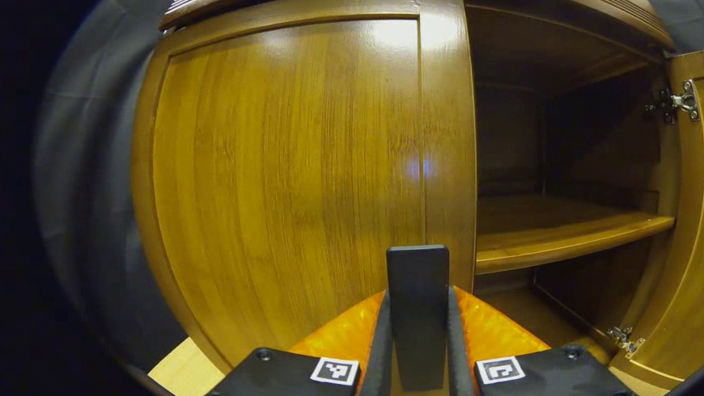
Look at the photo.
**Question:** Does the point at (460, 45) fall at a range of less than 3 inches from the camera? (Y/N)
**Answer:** N.

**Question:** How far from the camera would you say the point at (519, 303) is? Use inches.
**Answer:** 16.2 inches.

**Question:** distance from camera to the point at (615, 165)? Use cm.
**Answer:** 22.6 centimetres.

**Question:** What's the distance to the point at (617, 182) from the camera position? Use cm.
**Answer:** 22.3 centimetres.

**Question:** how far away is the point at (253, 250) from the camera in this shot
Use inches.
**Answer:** 6.4 inches.

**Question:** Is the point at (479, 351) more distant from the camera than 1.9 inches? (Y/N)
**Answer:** Y.

